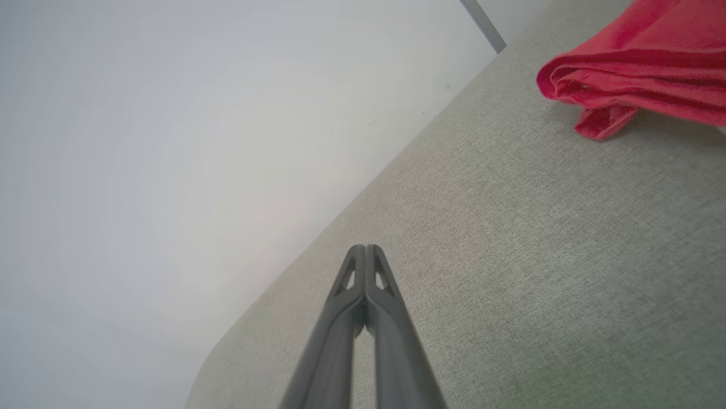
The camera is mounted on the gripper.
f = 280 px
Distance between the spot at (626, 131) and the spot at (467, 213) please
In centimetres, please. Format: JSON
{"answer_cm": 11.2}

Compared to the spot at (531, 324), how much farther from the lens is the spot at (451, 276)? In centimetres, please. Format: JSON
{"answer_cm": 5.7}

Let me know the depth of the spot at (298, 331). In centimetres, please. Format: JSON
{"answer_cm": 34.7}

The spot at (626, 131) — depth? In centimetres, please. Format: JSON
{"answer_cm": 16.1}

